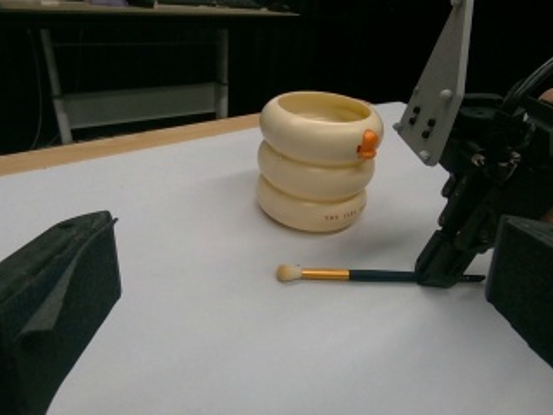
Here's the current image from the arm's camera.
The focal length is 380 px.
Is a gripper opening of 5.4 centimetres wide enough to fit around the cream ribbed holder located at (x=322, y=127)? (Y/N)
N

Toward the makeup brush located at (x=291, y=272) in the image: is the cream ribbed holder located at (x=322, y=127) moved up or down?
down

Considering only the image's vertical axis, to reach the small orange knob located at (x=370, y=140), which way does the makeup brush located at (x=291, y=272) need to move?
up

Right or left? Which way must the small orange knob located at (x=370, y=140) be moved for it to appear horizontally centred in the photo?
left

